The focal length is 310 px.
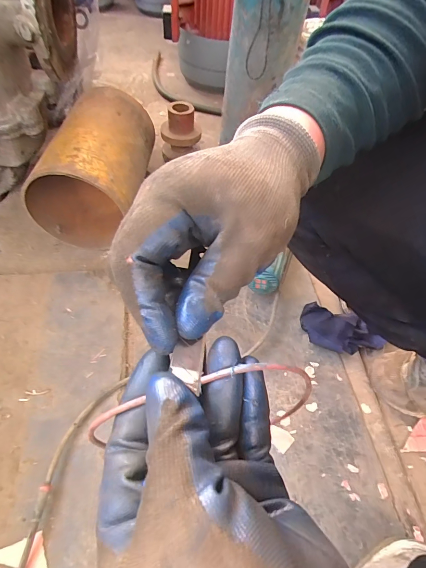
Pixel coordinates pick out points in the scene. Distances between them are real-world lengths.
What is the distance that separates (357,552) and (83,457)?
1.390 feet

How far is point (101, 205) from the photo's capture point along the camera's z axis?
82.9cm

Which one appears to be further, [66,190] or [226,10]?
[226,10]

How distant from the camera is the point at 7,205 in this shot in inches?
31.56

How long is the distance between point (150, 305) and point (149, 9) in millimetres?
2081

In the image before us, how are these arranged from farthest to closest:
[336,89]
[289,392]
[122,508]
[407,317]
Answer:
1. [289,392]
2. [407,317]
3. [336,89]
4. [122,508]

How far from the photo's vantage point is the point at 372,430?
538 millimetres

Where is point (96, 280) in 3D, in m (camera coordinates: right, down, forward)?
(-0.249, -0.008, 0.667)

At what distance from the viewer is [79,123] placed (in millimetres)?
662

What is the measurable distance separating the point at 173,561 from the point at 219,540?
0.051 feet

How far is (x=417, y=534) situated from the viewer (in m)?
0.456

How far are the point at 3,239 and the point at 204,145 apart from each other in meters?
0.674

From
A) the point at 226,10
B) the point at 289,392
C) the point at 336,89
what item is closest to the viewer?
the point at 336,89

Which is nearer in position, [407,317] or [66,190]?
[407,317]

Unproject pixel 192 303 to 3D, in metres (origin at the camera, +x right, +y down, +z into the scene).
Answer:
(-0.011, 0.011, 0.170)

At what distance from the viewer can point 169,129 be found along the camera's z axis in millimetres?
853

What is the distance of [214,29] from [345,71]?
133.5cm

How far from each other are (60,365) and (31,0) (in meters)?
0.566

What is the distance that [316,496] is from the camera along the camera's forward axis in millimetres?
471

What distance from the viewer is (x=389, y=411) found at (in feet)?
1.867

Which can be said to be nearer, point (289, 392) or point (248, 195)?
point (248, 195)

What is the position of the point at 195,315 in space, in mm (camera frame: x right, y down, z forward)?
(-9, 17, 170)

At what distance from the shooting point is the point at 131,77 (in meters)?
1.273
